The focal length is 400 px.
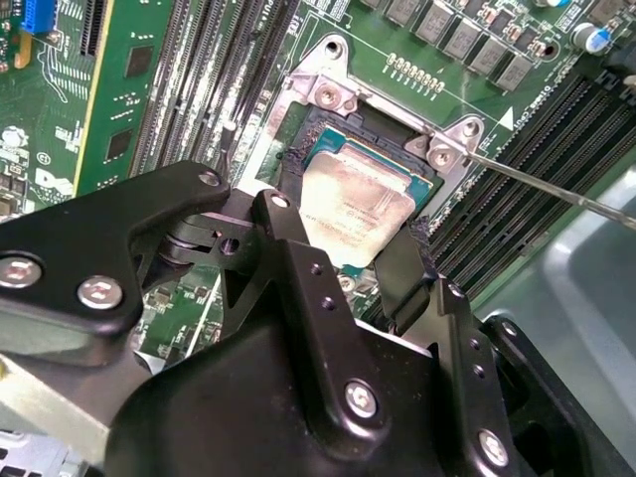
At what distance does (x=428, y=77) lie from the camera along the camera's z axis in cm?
13.1

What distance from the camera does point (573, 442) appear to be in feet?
0.268

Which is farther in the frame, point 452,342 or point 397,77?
point 397,77

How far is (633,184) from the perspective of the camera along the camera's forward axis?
0.488ft

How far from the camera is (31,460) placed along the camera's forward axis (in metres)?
0.215

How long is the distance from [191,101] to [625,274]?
16.4cm

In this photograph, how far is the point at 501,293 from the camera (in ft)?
0.599

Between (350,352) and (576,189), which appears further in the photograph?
(576,189)

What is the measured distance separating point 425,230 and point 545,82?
0.063 m

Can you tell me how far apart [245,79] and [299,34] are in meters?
0.023

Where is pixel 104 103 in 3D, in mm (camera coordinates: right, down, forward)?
(-60, -38, 112)

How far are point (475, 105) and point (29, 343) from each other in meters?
0.139

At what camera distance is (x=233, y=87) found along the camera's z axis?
0.439 feet

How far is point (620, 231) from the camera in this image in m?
0.146

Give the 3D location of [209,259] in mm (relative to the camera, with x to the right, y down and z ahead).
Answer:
(-29, 6, 105)

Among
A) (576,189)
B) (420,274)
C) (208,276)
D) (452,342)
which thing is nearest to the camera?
(452,342)

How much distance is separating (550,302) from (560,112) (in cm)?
7.5

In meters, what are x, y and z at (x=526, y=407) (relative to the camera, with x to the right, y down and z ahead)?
(0.051, 0.042, 0.095)

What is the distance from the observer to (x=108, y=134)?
4.81 inches

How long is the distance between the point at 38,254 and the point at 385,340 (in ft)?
0.225

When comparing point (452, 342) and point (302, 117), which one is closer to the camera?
point (452, 342)

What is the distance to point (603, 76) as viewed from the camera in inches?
4.57

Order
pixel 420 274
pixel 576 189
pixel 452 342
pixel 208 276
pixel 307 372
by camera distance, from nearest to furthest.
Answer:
pixel 307 372, pixel 452 342, pixel 420 274, pixel 576 189, pixel 208 276
